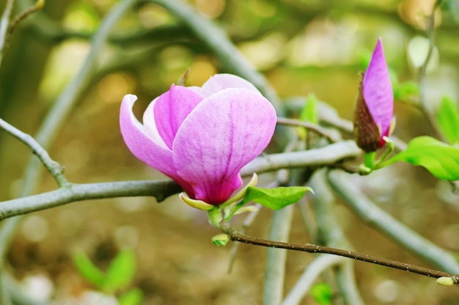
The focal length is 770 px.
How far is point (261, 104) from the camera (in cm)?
41.7
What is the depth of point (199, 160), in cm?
42.8
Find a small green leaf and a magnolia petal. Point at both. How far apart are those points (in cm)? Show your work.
Small green leaf: at (275, 196), depth ≈ 44.4 cm
Magnolia petal: at (222, 141), depth ≈ 41.9 cm
Offset in the image plane ≈ 4.3 cm
Depth offset = 44.4 - 41.9 = 2.5 cm
Distance = √(offset in the image plane² + depth offset²) = √(4.3² + 2.5²) = 5.0 cm
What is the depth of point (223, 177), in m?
0.45
